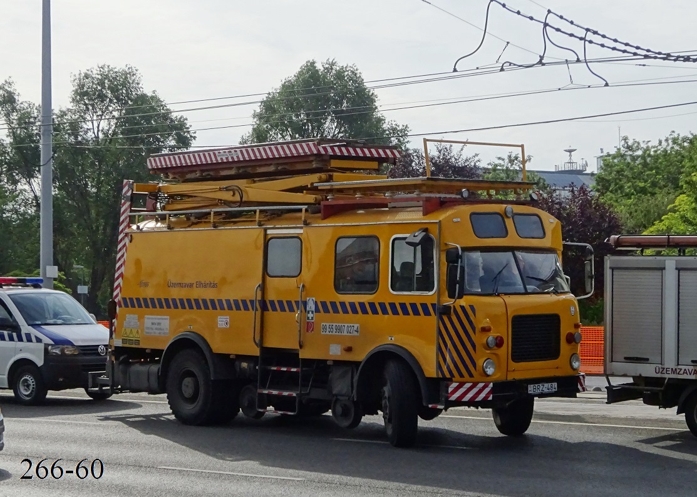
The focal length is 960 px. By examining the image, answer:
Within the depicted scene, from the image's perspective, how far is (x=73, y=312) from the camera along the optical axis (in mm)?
17828

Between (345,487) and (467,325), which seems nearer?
(345,487)

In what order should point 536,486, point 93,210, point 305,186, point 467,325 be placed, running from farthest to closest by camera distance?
point 93,210 > point 305,186 > point 467,325 > point 536,486

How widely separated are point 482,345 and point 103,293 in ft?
193

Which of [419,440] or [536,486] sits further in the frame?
[419,440]

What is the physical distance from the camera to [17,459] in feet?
35.2

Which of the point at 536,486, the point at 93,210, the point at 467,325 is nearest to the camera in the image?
the point at 536,486

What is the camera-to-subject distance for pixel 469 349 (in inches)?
424

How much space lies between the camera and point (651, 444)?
11.4 m

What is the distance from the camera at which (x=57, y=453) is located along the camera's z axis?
36.5 ft

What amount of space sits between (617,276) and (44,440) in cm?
766

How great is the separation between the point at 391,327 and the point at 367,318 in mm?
408

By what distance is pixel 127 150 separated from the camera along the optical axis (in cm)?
5891

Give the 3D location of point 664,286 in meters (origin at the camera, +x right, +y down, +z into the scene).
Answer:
(4.03, 0.48, 12.28)

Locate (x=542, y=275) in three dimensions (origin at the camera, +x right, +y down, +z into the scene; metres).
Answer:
(2.38, 0.33, 11.80)

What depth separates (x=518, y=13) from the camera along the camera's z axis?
15.7 m

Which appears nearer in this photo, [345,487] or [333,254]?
[345,487]

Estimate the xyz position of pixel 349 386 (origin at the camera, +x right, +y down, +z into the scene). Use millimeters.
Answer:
(8, 1706, 11898)

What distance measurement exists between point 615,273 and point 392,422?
3750 mm

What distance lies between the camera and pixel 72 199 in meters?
60.2

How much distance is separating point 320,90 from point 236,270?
187ft

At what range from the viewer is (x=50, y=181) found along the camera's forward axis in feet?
85.2

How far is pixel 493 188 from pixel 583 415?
4.09 meters
